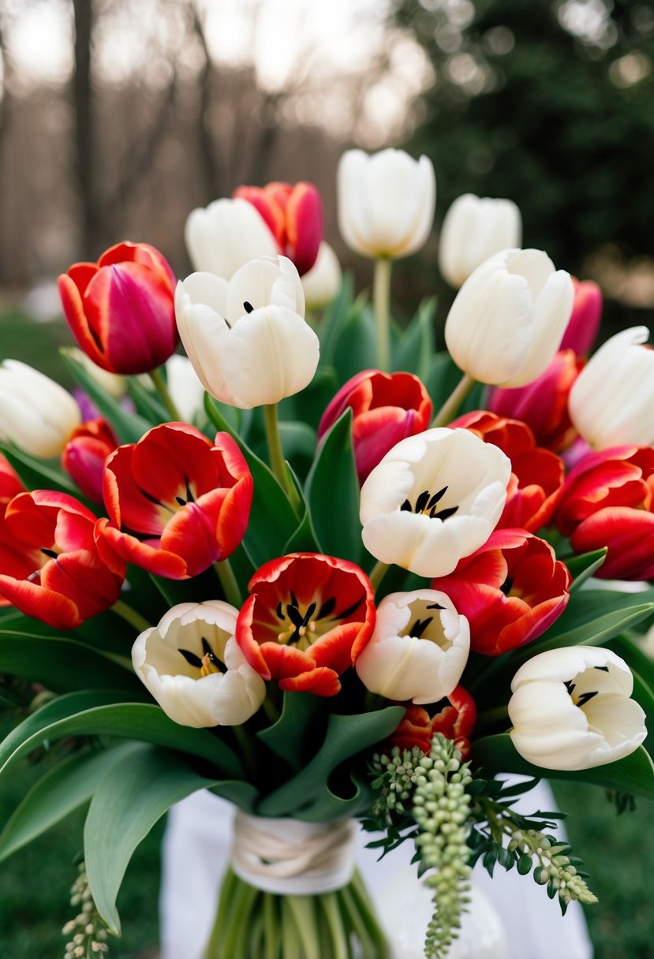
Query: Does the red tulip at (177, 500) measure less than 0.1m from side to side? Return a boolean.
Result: True
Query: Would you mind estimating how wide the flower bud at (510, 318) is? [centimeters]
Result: Approx. 4.9cm
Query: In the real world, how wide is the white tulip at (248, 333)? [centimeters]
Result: Approx. 5.9cm
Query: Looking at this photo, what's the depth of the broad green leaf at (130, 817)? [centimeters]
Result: Approx. 57.4cm
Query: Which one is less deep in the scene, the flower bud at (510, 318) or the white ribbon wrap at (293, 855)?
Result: The flower bud
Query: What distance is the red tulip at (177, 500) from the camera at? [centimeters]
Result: Approx. 58.3cm
